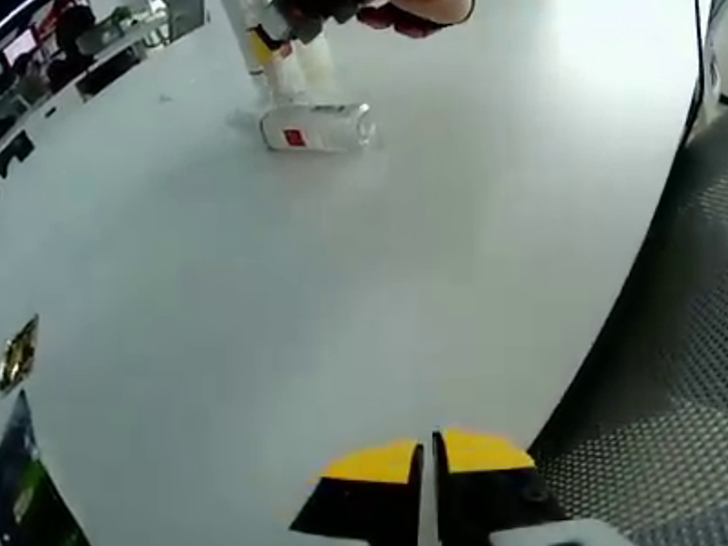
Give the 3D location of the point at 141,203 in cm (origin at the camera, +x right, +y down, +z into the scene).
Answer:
(-20.1, -5.8, 29.9)

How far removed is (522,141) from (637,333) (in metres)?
0.145

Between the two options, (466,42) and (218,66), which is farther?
(218,66)

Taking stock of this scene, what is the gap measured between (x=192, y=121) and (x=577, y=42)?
1.418 ft

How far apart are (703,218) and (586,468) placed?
150 millimetres

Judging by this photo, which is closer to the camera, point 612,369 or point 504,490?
point 504,490

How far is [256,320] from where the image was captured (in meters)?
0.191

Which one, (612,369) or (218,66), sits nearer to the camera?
(612,369)

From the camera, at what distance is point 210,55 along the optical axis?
1.840 ft

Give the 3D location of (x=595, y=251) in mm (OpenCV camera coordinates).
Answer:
(113, -10, 165)

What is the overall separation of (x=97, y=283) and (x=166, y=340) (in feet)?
0.372

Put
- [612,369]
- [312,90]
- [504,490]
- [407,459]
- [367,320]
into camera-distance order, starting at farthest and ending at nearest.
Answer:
[312,90], [367,320], [612,369], [407,459], [504,490]

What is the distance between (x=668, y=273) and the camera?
0.150 metres

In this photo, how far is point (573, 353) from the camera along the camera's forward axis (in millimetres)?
140

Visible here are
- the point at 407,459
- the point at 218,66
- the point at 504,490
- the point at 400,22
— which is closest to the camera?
the point at 504,490

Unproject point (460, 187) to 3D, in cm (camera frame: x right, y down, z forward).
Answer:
(5.5, -4.9, 21.3)

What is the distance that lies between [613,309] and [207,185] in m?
0.287

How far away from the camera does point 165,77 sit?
56.5cm

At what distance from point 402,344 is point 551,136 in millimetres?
173

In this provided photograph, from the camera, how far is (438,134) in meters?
0.248

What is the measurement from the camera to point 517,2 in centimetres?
43.4

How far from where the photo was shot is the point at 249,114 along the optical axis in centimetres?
34.4

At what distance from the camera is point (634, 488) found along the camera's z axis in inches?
3.74
